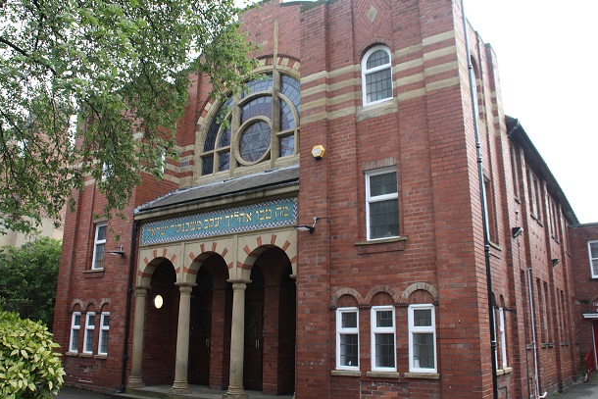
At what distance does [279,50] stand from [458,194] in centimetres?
856

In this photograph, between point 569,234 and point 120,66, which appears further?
point 569,234

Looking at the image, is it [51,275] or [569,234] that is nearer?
[51,275]

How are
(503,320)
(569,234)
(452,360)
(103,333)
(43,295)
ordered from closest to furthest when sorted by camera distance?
1. (452,360)
2. (503,320)
3. (103,333)
4. (43,295)
5. (569,234)

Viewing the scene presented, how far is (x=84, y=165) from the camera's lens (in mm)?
12056

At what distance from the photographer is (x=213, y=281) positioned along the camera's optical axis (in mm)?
16122

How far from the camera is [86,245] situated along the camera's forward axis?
17994 millimetres

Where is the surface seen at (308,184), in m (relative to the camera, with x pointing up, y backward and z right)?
(0.34, -12.22, 0.22)

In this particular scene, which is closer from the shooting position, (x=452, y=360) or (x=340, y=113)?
(x=452, y=360)

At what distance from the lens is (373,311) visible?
10807mm

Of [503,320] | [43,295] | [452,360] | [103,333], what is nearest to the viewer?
[452,360]

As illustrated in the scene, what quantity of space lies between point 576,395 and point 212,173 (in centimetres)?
1369

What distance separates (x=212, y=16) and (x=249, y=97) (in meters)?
5.00

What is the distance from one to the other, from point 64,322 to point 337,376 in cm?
1114

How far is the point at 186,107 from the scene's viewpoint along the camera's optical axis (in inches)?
728

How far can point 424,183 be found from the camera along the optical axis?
35.4 feet

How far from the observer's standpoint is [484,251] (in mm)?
10480

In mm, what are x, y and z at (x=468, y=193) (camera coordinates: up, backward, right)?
(114, -10201, 3294)

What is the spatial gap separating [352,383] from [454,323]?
2.49 meters

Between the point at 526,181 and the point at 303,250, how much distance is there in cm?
929

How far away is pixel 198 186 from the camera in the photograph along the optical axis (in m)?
17.3

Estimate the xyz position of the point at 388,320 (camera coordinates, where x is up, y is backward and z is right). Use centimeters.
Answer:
(-247, -1070, 184)

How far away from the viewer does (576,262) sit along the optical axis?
25476 mm
